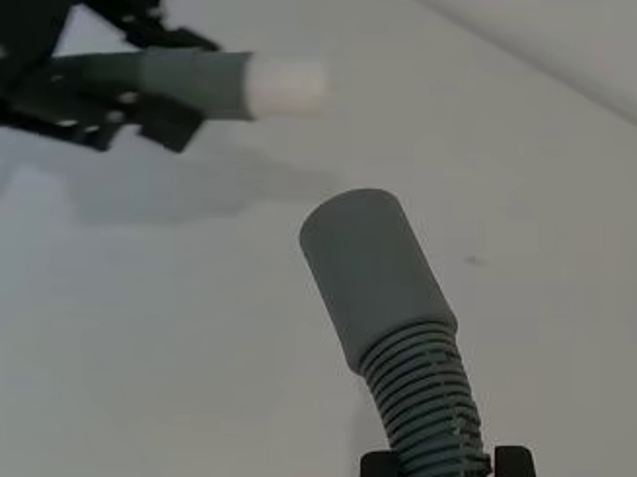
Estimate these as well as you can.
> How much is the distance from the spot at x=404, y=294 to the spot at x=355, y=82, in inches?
~12.1 inches
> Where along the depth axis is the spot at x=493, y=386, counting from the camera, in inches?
~12.4 inches
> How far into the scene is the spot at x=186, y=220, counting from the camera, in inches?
~15.1 inches
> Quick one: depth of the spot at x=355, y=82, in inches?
~18.0 inches
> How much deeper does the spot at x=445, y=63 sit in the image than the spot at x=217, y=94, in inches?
~7.7 inches
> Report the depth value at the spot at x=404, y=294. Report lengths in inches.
~6.7 inches
